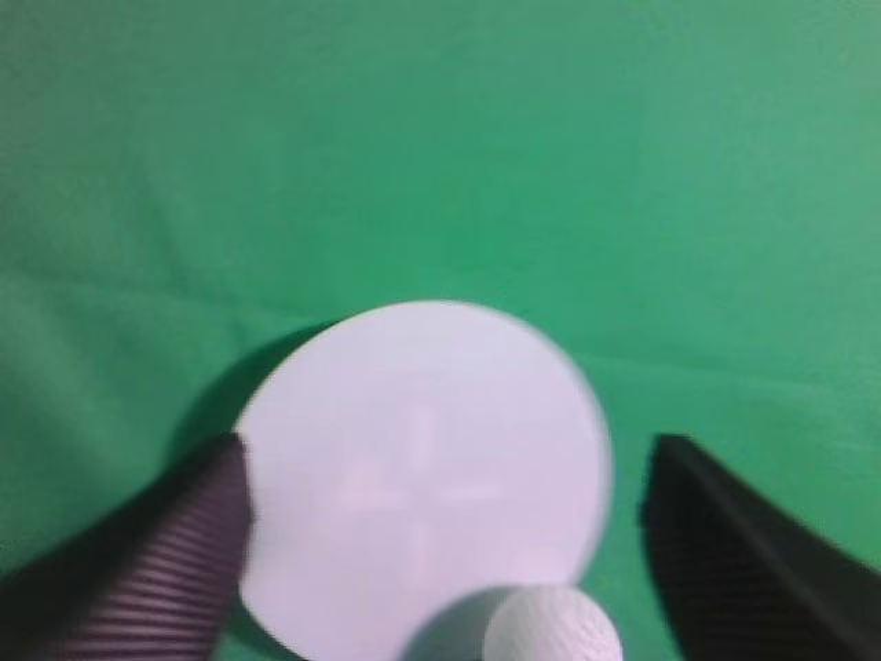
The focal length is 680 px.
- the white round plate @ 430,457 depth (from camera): 0.216 m
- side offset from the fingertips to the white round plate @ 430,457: left 0.006 m
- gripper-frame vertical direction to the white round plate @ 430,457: down
